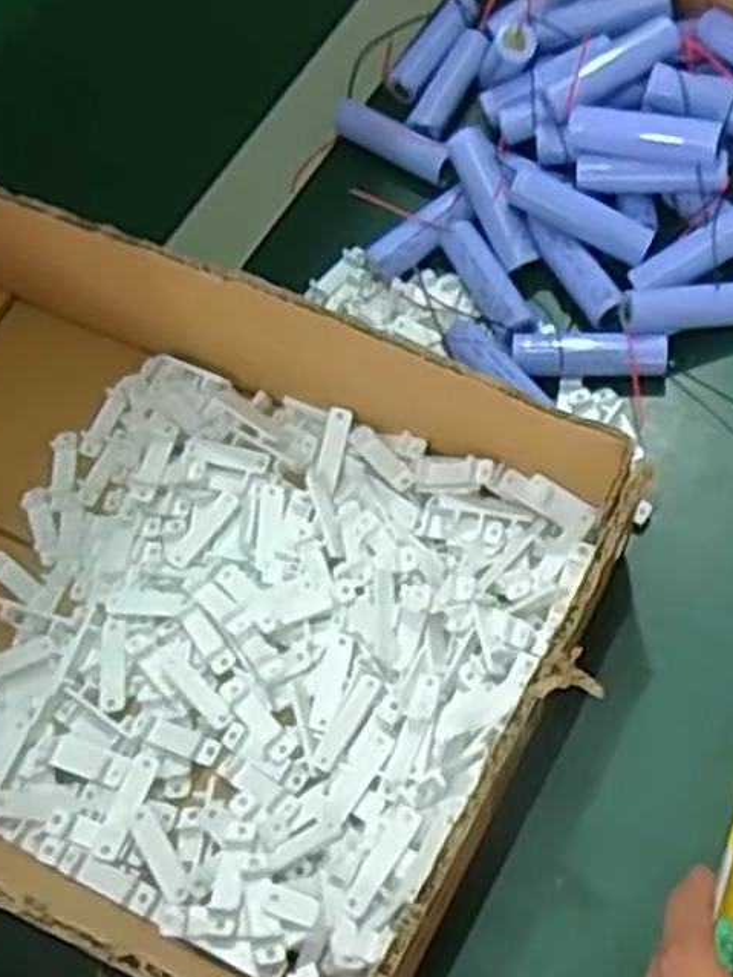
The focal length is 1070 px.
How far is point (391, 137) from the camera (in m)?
0.508
